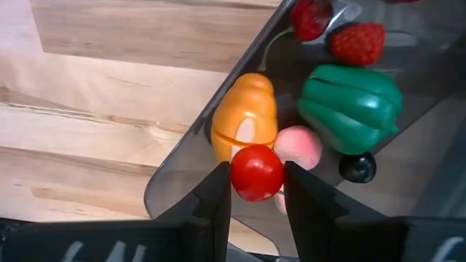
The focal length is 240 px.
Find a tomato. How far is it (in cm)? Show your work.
Location: (258, 169)
Edge pixels: (257, 145), (257, 201)
Size in the image = 201 − 145 = 56 px
True size ≈ 2.4 cm
Depth = focal length × true size / size in the image = 240 × 2.4 / 56 = 10.3 cm
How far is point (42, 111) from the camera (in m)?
0.191
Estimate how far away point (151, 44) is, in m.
0.161
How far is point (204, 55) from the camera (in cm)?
16.2
